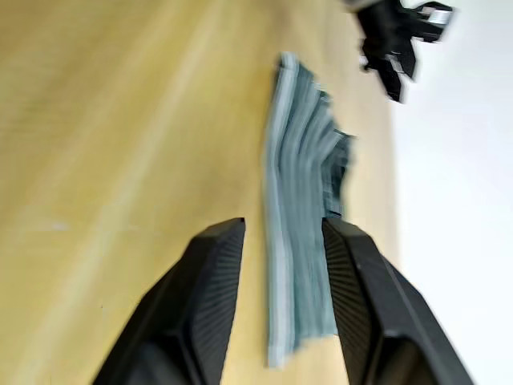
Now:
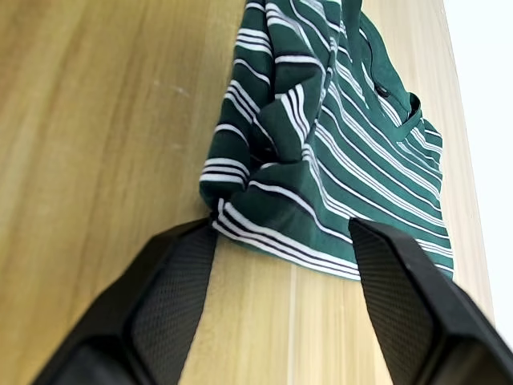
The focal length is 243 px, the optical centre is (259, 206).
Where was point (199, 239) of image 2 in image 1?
on the gripper
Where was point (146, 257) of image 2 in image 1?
on the gripper
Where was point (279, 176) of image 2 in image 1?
moved
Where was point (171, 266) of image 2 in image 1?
on the gripper
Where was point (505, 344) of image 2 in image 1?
on the gripper
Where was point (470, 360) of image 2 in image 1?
on the gripper
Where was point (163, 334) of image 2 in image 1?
on the gripper
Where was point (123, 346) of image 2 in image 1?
on the gripper
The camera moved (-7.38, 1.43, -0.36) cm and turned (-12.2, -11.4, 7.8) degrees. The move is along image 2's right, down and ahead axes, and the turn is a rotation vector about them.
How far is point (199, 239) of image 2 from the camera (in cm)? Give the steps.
Same point in image 1: it moves with the camera, so can't triangulate
Depth ≈ 7.8 cm
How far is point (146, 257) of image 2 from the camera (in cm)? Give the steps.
Same point in image 1: it moves with the camera, so can't triangulate
Depth ≈ 6.5 cm
